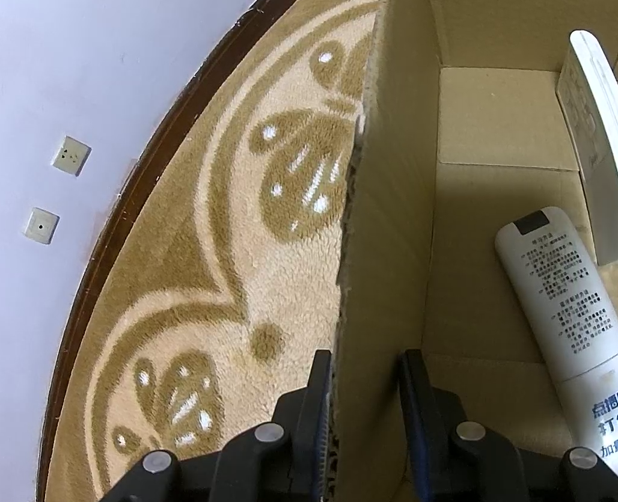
> Give the depth of the surface at (319, 275) relative to the camera.
A) 40.2 cm
B) 20.7 cm
B
> For this image, determine the depth of the surface at (107, 431).
A) 51.3 cm
B) 27.4 cm
B
> Quick one: depth of the surface at (552, 229)?
A) 14.0 cm
B) 21.6 cm
C) 33.5 cm
A
> depth of the surface at (260, 91)
A) 103.5 cm
B) 28.5 cm
C) 54.3 cm
D) 15.0 cm
B
